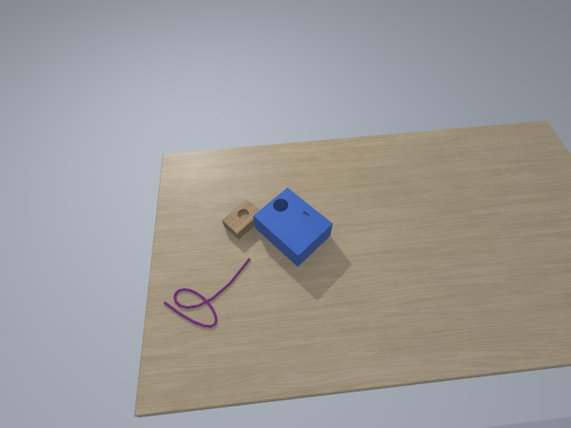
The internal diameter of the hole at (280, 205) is 2.8 cm.
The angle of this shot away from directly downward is 32 deg.
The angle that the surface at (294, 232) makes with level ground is 0 deg.
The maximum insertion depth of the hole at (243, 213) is 0.7 cm.
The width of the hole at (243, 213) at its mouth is 2.1 cm.
